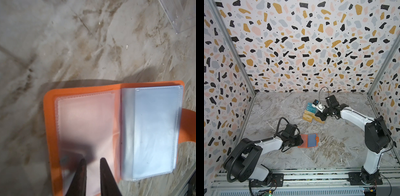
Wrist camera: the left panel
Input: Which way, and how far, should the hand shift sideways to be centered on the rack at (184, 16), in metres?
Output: right: 0.143
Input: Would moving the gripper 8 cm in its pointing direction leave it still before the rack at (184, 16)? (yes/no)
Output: Yes
